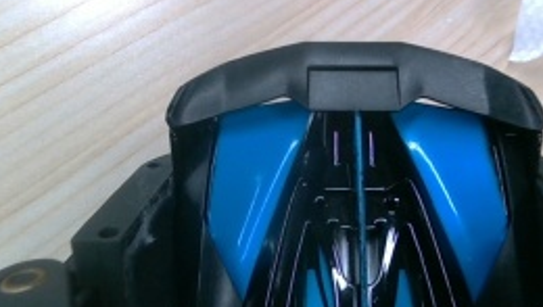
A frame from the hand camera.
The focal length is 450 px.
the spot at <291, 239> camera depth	8 cm
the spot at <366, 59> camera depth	7 cm
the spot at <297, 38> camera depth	15 cm
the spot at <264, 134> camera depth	8 cm
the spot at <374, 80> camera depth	7 cm
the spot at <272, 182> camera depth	8 cm
